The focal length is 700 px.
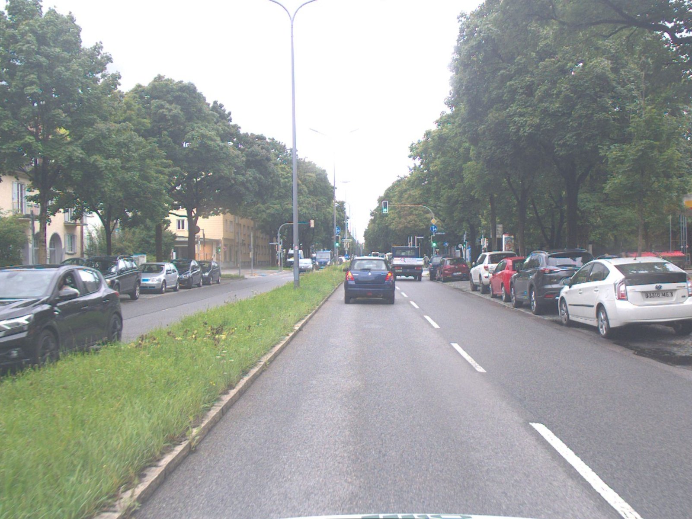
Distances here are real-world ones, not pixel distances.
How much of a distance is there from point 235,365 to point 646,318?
312 inches

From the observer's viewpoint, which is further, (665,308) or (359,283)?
(359,283)

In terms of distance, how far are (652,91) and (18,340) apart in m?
14.3

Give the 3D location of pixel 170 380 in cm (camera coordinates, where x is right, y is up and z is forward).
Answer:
(-157, -104, 636)

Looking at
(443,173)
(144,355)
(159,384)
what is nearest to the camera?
(159,384)

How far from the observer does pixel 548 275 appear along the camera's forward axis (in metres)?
18.3

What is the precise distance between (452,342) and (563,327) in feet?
12.7

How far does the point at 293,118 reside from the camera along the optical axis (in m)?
24.2

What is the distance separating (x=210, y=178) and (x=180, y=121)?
8.02 metres

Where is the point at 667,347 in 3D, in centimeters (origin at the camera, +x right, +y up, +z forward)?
(577, -151, 1226)

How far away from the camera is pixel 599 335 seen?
45.8 ft

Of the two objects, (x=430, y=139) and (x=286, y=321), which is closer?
(x=286, y=321)

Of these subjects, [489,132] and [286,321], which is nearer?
[286,321]

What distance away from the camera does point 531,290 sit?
19579 mm

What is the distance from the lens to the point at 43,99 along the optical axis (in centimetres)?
2623

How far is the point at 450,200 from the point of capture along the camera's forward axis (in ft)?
147

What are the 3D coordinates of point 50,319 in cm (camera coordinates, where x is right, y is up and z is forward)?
(-415, -81, 1004)

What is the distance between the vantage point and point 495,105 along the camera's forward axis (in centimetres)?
2658

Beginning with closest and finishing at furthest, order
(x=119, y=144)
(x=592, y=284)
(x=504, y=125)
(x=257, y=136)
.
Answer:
(x=592, y=284) → (x=504, y=125) → (x=119, y=144) → (x=257, y=136)

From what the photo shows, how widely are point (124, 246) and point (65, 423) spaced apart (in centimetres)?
5798

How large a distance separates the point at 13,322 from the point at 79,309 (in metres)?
1.24

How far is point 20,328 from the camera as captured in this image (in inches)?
383

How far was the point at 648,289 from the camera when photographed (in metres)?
12.9
